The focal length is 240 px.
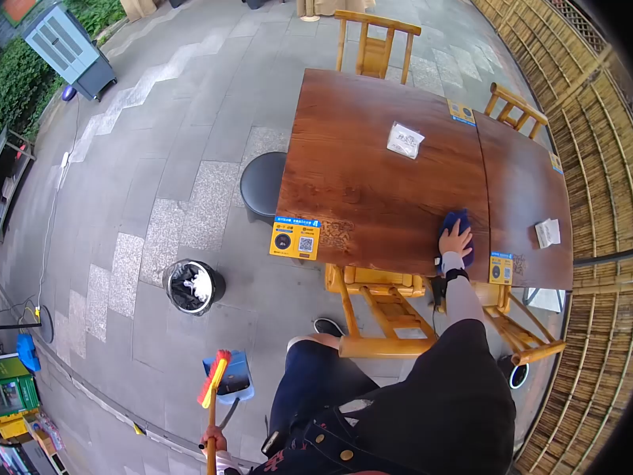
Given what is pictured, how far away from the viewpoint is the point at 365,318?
4.396 feet

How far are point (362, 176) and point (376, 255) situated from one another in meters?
0.23

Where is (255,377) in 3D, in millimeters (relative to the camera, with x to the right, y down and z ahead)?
(-357, 861, 1286)

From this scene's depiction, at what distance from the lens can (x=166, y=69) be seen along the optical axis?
166.4cm

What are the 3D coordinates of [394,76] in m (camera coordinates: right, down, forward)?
(0.665, -1.301, 1.596)

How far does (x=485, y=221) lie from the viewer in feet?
2.26

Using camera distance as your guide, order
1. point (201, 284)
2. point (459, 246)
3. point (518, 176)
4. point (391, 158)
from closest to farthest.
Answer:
point (459, 246) → point (391, 158) → point (518, 176) → point (201, 284)

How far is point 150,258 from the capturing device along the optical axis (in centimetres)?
136.4

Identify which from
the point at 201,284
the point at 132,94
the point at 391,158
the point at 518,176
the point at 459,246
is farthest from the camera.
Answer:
the point at 132,94

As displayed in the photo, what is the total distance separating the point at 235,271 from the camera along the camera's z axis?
1363mm

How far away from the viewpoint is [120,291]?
4.226ft

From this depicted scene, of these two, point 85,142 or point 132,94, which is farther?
point 132,94

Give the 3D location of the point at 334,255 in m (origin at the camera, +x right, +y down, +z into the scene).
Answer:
(0.050, 0.047, 0.653)

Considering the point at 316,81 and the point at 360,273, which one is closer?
the point at 316,81

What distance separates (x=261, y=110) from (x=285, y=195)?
1.25 m

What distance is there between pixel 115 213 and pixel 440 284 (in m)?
1.99

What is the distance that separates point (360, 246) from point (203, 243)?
43.02 inches

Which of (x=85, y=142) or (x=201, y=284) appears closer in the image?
(x=201, y=284)

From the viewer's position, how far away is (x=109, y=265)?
52.18 inches

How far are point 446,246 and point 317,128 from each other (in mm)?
519

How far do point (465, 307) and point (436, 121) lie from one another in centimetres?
67.9

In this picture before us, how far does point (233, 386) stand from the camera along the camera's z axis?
1007 millimetres

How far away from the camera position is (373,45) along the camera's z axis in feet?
3.01
